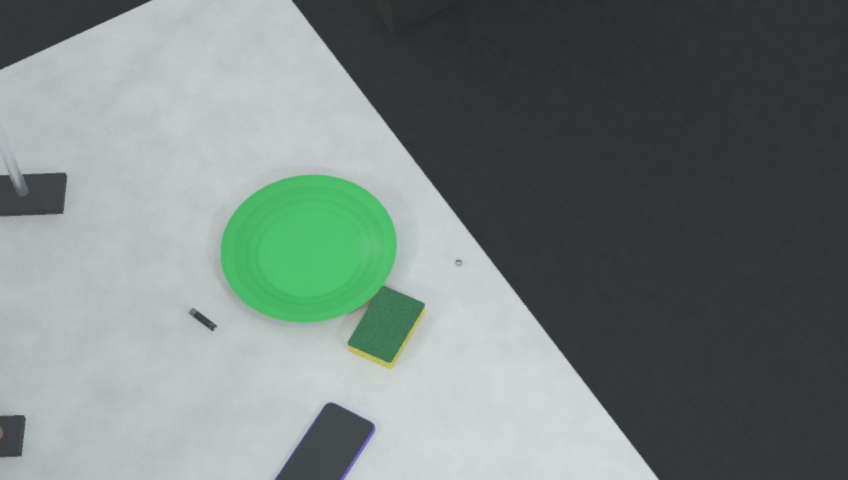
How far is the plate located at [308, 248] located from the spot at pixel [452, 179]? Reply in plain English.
The distance separating the plate located at [308, 248] and the spot at pixel [452, 179] is roughly 102 cm.
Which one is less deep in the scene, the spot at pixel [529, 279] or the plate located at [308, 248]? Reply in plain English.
In the depth comparison of the spot at pixel [529, 279] and the plate located at [308, 248], the closer one is the plate located at [308, 248].
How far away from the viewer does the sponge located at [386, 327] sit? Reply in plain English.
In camera coordinates, the sponge located at [386, 327] has a depth of 222 cm.
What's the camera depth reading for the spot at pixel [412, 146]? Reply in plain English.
The spot at pixel [412, 146] lies at roughly 336 cm from the camera.
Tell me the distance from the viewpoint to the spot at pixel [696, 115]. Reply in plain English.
The spot at pixel [696, 115] is at a depth of 338 cm.
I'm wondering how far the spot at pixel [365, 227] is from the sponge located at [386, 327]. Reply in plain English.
Between the sponge located at [386, 327] and the spot at pixel [365, 227], the distance is 18 cm.
